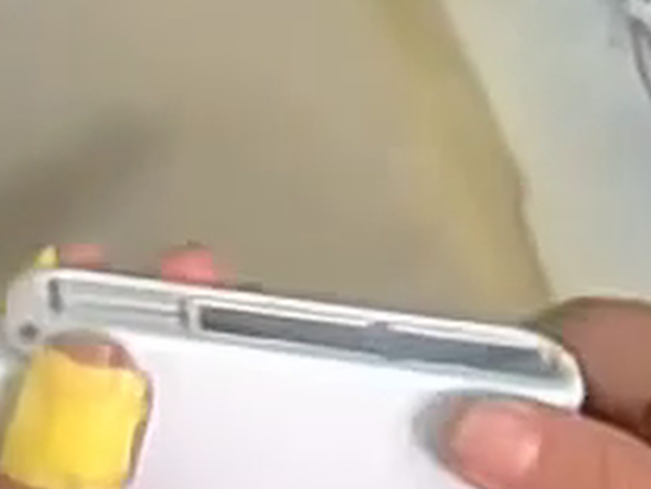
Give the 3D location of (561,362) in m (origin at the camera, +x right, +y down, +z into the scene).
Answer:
(0.044, 0.022, 0.359)

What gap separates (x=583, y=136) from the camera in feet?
1.65

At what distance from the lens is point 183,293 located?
0.34 metres

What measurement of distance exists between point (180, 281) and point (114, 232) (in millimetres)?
162

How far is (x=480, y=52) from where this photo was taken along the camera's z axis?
1.692 ft

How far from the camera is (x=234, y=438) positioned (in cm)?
33.6

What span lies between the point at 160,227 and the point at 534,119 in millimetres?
102

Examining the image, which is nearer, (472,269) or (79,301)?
(79,301)

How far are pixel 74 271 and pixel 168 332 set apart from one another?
0.02 meters

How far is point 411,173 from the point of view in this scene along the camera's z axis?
50.5 centimetres

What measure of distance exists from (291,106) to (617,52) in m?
0.09

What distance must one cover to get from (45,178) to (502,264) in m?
0.12

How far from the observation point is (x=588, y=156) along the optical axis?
0.50 m

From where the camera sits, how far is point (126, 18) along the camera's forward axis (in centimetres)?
52.7

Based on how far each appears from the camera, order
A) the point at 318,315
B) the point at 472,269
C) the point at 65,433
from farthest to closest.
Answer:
the point at 472,269 → the point at 318,315 → the point at 65,433

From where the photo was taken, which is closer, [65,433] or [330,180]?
[65,433]

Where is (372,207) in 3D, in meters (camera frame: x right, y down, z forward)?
(0.012, -0.010, 0.503)

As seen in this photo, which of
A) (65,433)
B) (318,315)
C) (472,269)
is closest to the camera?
(65,433)

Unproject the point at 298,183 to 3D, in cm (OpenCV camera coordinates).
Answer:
(-0.7, -1.6, 50.9)

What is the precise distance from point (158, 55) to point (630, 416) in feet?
0.69

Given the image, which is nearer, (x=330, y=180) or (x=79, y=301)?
(x=79, y=301)

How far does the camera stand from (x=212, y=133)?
1.691 ft

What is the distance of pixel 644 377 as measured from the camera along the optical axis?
1.180 feet
